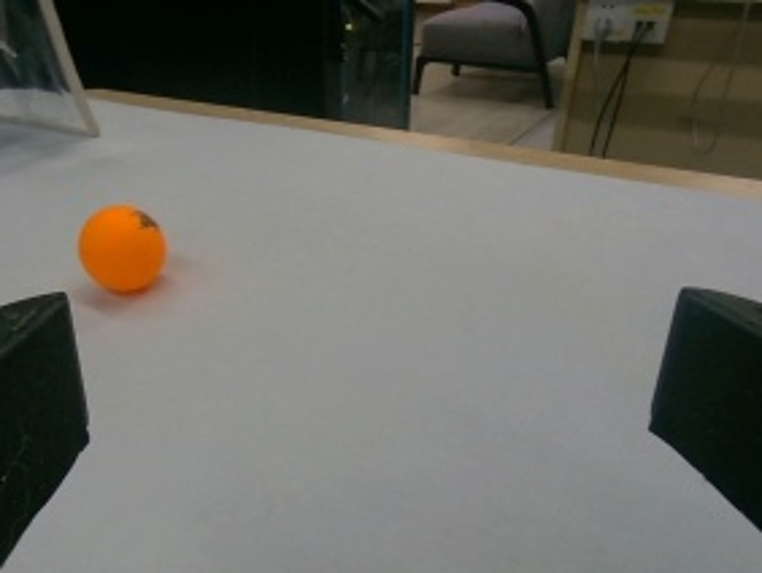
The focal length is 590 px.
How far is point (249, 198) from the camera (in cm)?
38.1
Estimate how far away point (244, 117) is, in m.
0.616
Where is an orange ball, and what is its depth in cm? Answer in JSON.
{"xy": [122, 236], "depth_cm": 26.5}
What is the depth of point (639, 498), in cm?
17.5
